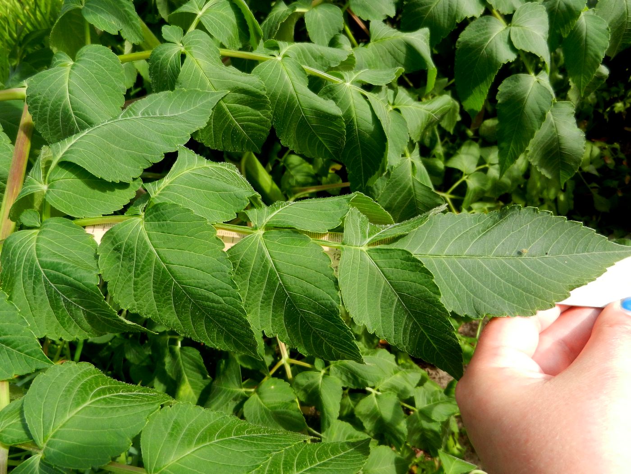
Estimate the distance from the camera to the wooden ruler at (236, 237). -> 11.6 inches
